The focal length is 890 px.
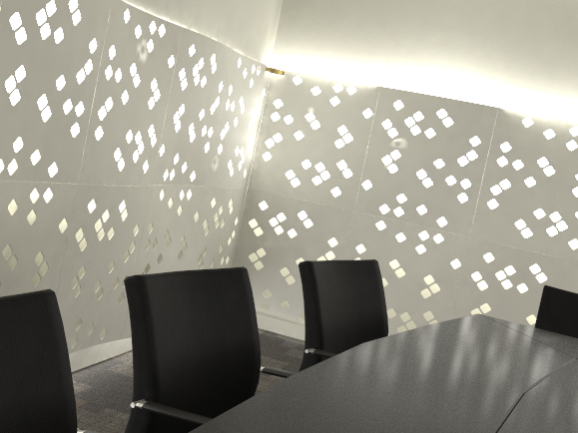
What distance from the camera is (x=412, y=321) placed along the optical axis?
4651mm

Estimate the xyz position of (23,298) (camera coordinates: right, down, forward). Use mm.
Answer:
(-387, 120, 1282)

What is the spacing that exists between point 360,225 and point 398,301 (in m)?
0.43

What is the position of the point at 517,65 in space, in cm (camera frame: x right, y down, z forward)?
(115, -76, 447)

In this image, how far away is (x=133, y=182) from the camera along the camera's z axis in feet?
11.1

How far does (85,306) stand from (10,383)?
211 centimetres

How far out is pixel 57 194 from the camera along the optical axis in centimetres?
293

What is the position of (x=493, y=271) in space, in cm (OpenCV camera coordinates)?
(100, 27, 438)

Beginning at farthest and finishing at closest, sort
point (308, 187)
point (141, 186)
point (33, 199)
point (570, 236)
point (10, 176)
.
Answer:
1. point (308, 187)
2. point (570, 236)
3. point (141, 186)
4. point (33, 199)
5. point (10, 176)

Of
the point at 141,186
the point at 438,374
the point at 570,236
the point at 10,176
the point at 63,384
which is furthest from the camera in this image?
the point at 570,236

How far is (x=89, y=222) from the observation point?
315cm

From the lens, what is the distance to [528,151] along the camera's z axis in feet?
14.2

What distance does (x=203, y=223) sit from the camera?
14.5 feet

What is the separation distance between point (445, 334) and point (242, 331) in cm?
58

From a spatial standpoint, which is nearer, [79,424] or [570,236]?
[79,424]

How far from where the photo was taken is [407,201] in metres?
4.51

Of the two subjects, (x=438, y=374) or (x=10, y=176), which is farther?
(x=10, y=176)

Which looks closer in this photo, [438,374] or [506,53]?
[438,374]

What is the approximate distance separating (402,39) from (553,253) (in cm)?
134

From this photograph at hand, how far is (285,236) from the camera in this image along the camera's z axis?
15.4ft

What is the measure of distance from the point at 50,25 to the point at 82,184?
24.3 inches

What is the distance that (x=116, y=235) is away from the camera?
11.1ft

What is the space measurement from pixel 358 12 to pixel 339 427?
3671 mm
